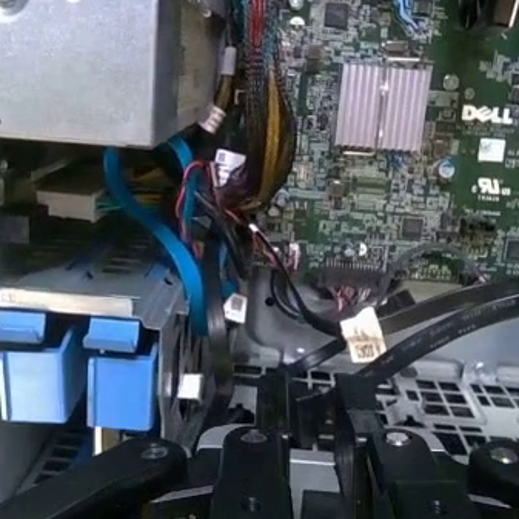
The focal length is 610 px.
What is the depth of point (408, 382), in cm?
34.7
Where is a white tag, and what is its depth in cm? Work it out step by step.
Pixel: (361, 331)
Edge pixels: (347, 343), (381, 329)
Apparent size = √((381 - 347)² + (343 - 329)²) = 37 px
True size ≈ 1.3 cm
Depth = focal length · true size / apparent size = 610 · 1.3 / 37 = 21.4 cm
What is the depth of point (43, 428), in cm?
29.4
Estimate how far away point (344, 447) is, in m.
0.131
